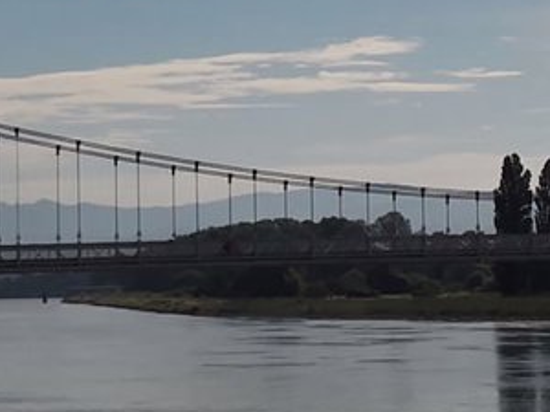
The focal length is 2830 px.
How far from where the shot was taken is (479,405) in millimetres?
60439

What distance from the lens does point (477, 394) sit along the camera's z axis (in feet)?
214

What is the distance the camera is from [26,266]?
247ft

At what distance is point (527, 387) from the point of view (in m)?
68.2
